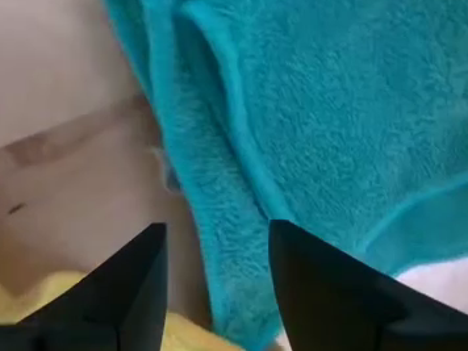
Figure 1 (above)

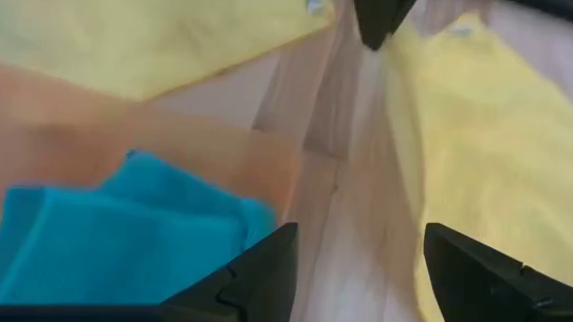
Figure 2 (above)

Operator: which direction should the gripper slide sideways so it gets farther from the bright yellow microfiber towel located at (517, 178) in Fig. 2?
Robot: left
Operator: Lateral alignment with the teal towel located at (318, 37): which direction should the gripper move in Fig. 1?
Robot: right
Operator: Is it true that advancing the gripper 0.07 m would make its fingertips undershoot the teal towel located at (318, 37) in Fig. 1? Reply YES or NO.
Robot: NO
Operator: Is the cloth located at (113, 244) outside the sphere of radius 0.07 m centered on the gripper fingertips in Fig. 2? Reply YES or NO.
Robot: YES
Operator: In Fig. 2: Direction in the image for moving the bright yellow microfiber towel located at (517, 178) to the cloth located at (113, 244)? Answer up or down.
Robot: down
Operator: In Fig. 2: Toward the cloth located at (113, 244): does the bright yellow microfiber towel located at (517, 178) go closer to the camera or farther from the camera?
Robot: closer
